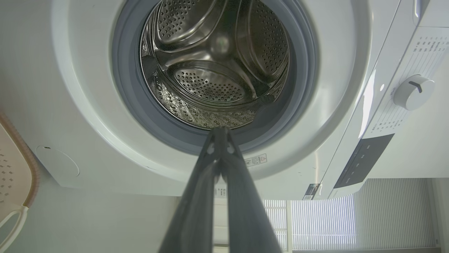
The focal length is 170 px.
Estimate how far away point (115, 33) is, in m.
0.265
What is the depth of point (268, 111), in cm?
37.7
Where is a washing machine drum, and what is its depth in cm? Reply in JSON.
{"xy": [214, 70], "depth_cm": 66.8}
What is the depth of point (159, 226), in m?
1.207
